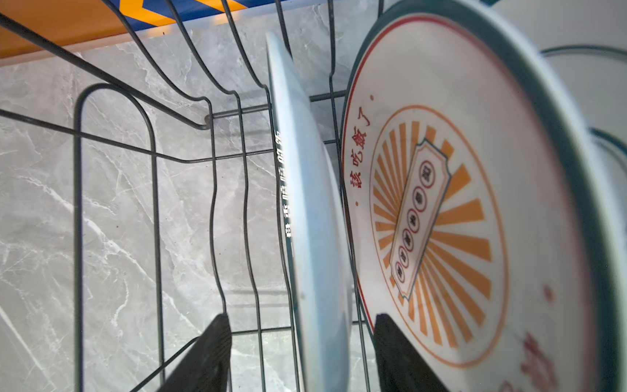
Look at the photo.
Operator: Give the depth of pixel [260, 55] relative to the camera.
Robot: 0.236 m
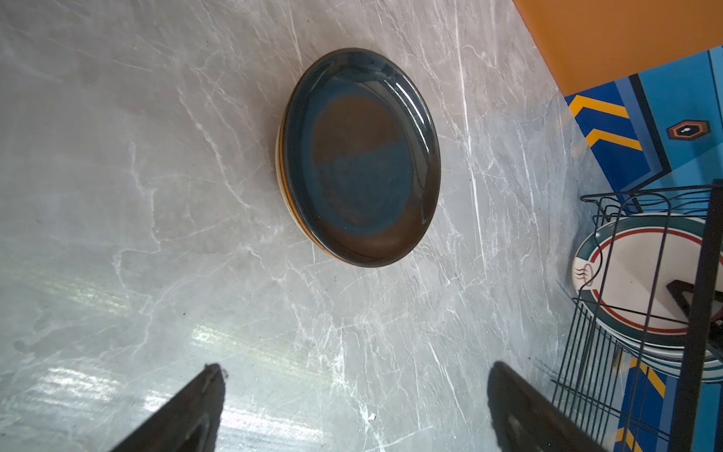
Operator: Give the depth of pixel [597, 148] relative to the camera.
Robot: 0.538 m
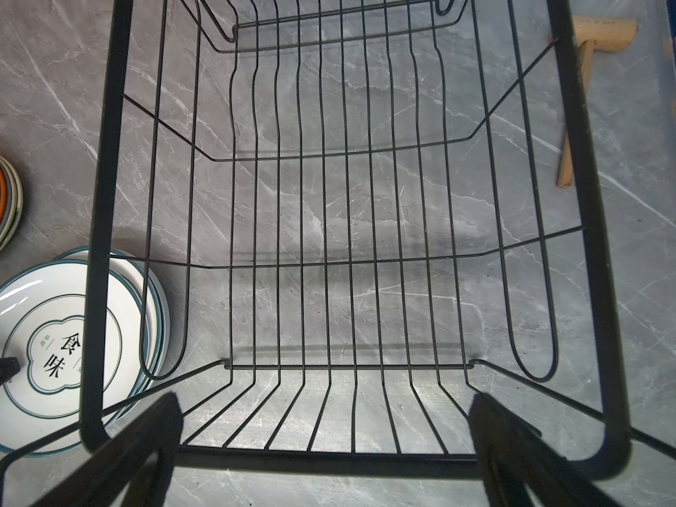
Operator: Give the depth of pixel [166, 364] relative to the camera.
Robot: 0.331 m
